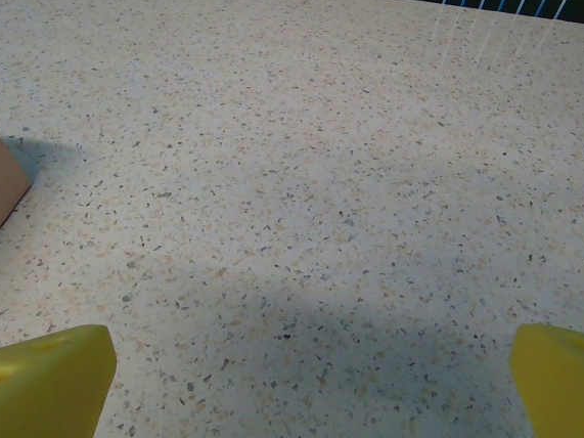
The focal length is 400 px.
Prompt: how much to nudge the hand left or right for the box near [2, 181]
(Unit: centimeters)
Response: Left by 15.3 cm.

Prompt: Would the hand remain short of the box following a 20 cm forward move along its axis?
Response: No.

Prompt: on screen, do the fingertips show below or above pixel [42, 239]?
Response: Below.

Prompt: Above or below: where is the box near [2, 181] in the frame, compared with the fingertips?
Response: Above.

